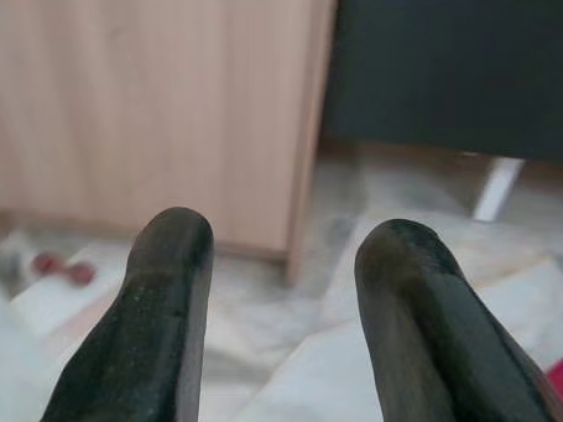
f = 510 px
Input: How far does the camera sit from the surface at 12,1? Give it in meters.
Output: That's 0.595 m.
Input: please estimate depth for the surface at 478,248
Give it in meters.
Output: About 0.995 m from the camera.
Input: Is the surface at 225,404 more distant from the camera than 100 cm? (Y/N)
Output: N
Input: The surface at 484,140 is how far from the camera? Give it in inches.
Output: Roughly 33.1 in.
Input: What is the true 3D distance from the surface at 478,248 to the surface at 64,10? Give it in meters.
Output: It's about 0.824 m.
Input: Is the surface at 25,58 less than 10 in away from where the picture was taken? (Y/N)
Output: N
